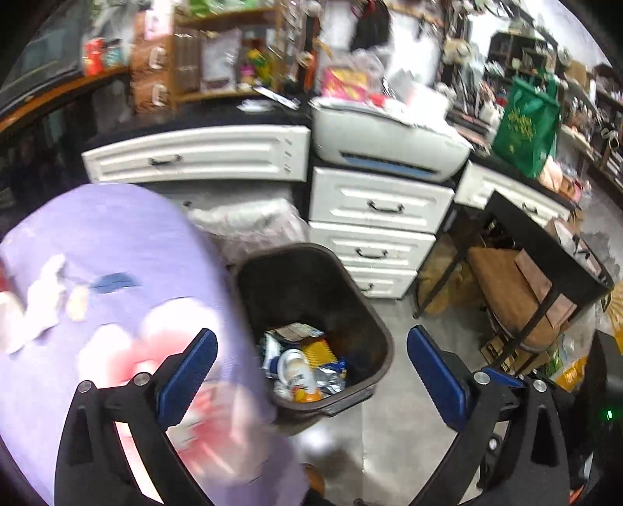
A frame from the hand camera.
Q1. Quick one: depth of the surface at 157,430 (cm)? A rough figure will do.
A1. Looks like 4 cm.

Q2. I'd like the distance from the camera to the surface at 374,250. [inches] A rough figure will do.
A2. Depth: 31 in.

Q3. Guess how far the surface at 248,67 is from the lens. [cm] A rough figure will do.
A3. Its depth is about 58 cm.

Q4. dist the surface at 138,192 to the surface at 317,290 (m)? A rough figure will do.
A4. About 0.41 m, straight-line.

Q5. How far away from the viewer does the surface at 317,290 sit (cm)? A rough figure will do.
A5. About 54 cm from the camera.

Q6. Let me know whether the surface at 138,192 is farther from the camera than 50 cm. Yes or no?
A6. no

